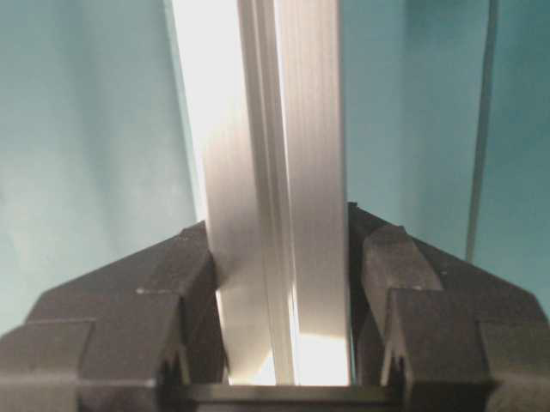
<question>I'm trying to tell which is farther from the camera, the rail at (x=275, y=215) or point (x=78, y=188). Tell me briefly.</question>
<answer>Probably point (x=78, y=188).</answer>
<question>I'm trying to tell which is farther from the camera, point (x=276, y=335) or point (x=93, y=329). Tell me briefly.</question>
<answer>Probably point (x=276, y=335).</answer>
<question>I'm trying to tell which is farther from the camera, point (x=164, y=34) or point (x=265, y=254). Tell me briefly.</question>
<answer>Probably point (x=164, y=34).</answer>
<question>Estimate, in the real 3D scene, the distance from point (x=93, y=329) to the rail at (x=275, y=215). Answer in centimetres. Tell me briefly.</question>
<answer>Roughly 5.0 cm.</answer>
